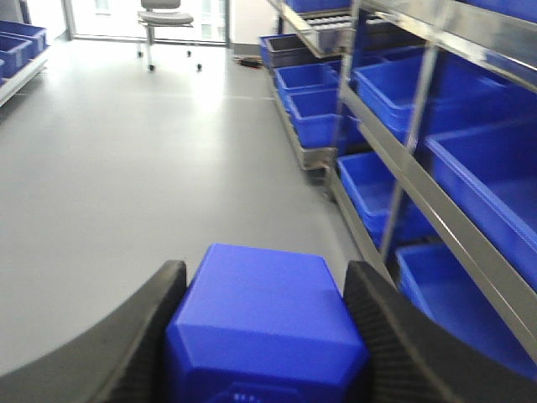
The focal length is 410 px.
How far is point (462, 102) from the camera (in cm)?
113.2
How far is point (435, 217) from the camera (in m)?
1.043
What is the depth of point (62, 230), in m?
1.715
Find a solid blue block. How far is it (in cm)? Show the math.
Pixel: (262, 331)
Edges: (169, 323), (352, 323)
Size in pixels = 352 − 169 = 183 px
True size ≈ 4.4 cm
Depth = focal length × true size ÷ size in pixels = 410 × 4.4 ÷ 183 = 9.9 cm
